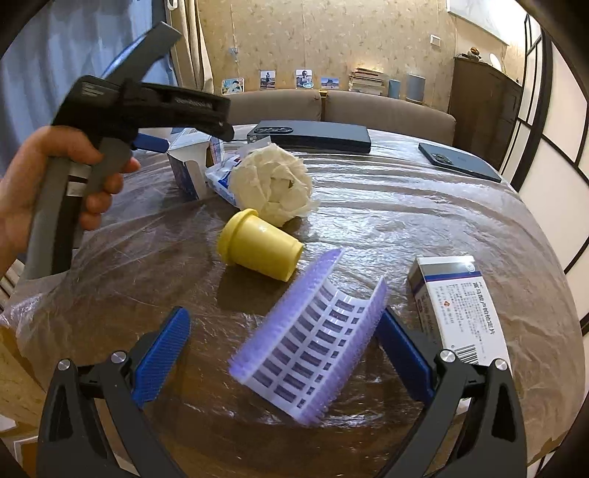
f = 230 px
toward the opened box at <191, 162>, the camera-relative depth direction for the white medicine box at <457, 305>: farther
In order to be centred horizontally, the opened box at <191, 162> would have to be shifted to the right.
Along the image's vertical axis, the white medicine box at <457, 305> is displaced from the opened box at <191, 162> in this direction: down.
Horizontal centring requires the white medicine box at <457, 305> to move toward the left.
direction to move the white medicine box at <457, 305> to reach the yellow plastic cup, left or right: left
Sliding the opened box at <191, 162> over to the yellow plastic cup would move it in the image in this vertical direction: down.
